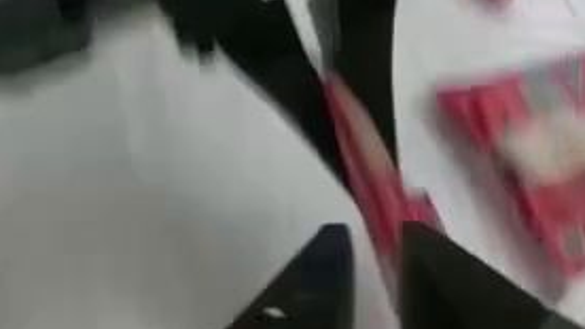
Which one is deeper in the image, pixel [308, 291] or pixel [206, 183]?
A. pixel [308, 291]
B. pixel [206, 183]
B
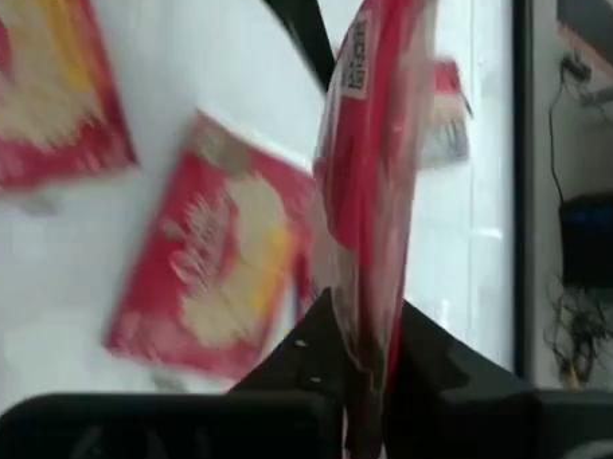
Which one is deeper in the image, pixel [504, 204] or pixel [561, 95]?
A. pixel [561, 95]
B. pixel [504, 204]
A
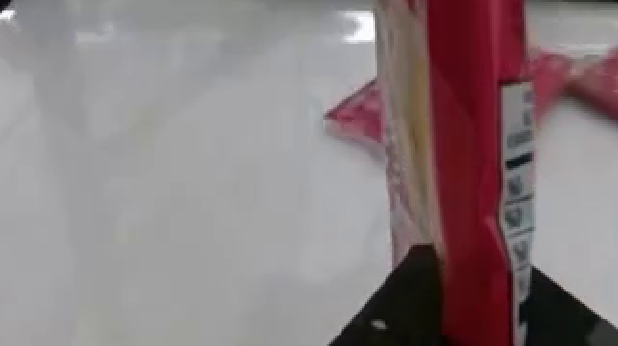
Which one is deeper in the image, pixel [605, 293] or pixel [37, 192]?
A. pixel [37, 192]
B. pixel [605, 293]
A
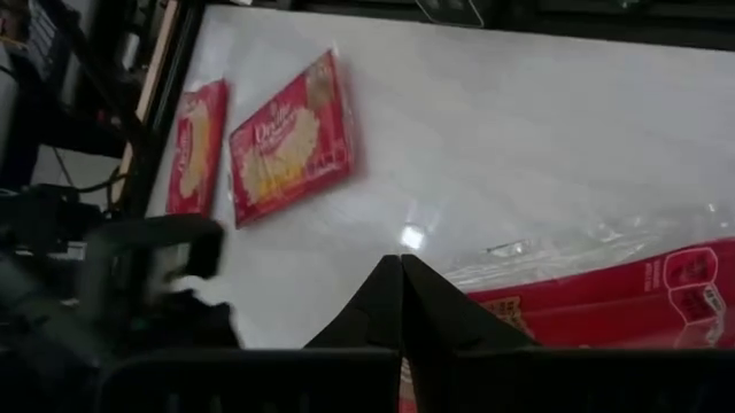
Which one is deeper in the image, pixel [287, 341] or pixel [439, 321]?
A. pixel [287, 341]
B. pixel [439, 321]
A
